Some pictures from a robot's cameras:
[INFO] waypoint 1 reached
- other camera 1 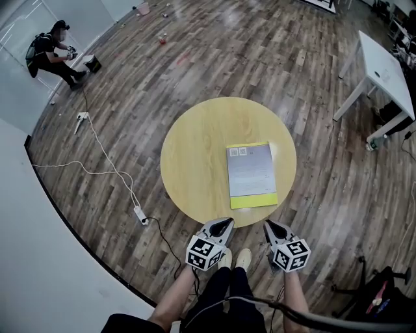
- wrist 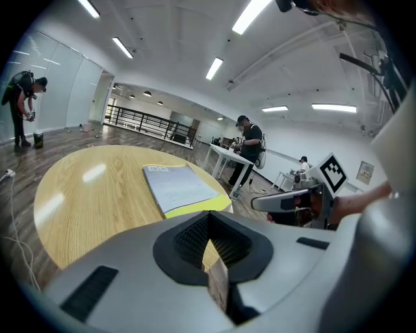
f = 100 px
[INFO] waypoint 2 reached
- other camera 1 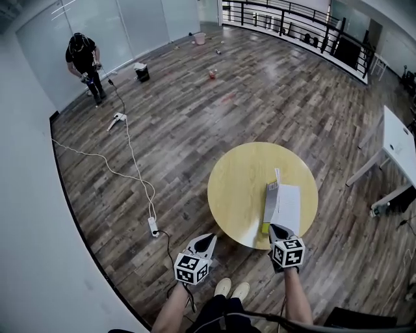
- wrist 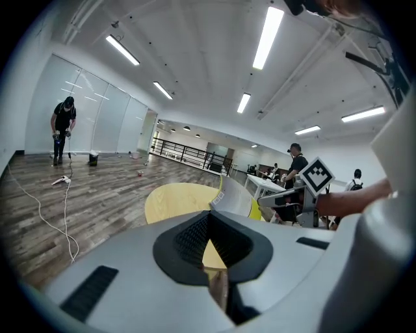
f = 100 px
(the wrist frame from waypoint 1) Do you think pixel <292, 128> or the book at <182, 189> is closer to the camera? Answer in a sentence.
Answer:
Between pixel <292, 128> and the book at <182, 189>, the one that comes first in depth is the book at <182, 189>.
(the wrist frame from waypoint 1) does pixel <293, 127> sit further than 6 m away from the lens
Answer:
no
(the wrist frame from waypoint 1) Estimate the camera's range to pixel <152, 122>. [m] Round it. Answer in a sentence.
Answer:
The z-distance from the camera to pixel <152, 122> is 4.3 m.
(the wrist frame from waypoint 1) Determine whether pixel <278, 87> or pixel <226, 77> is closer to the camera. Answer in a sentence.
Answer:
Of pixel <278, 87> and pixel <226, 77>, the lower depth value goes to pixel <278, 87>.
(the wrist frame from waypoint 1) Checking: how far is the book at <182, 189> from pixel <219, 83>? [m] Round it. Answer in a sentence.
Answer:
The Euclidean distance from the book at <182, 189> to pixel <219, 83> measures 5.1 m.
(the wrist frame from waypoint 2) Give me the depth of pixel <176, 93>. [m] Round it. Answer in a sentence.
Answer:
The camera is separated from pixel <176, 93> by 4.2 m.
